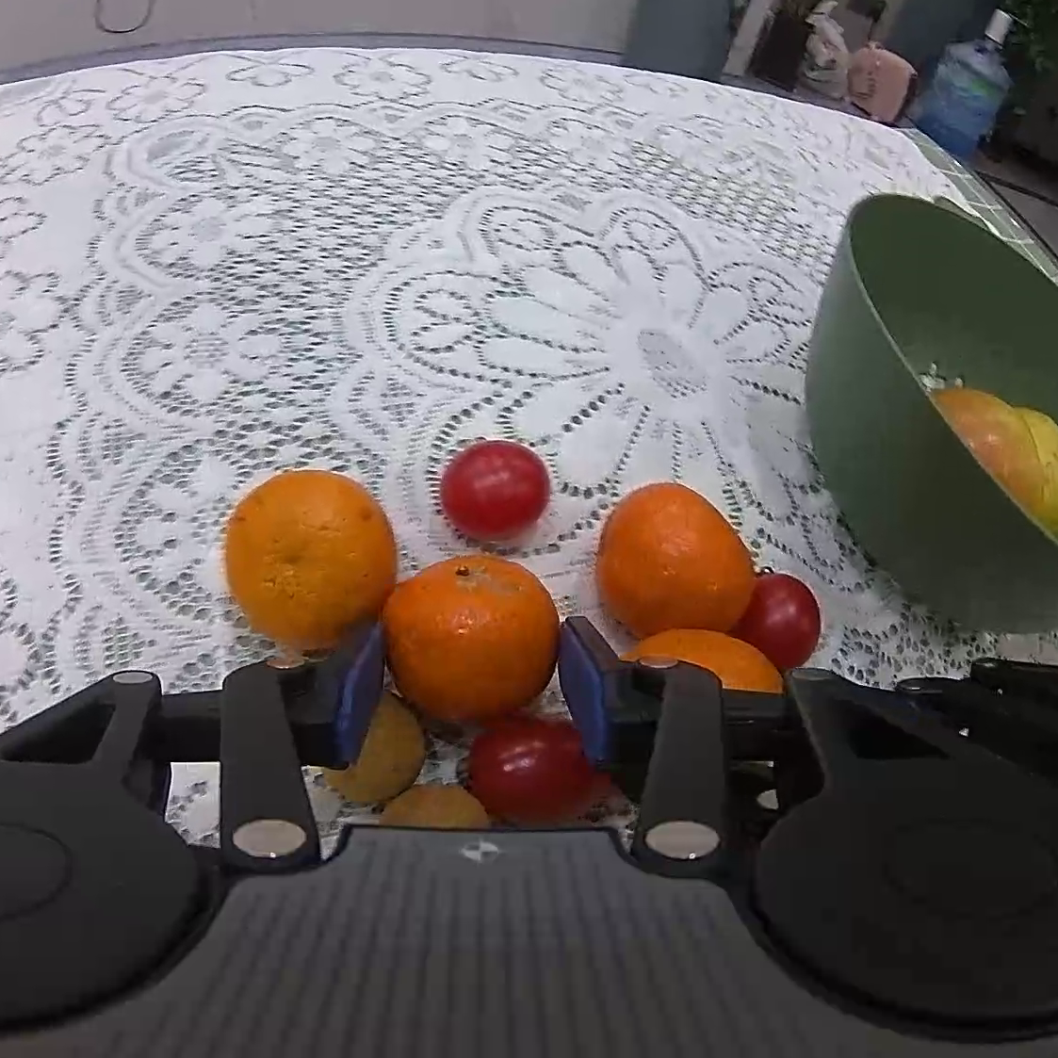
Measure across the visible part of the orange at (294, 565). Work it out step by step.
Actual size ~ 4.4 cm
Edges: (236, 602), (382, 511)
Apparent size = sqrt((382 - 236)**2 + (602 - 511)**2) = 172 px
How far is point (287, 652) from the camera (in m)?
0.184
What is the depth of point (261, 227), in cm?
28.7
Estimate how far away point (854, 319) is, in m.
0.197
